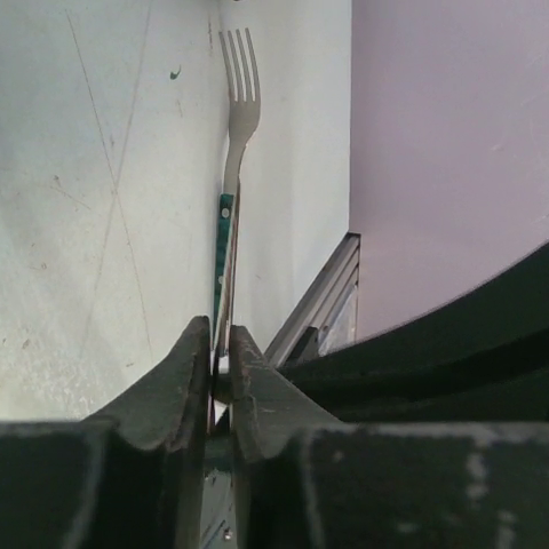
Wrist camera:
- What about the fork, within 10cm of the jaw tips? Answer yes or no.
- No.
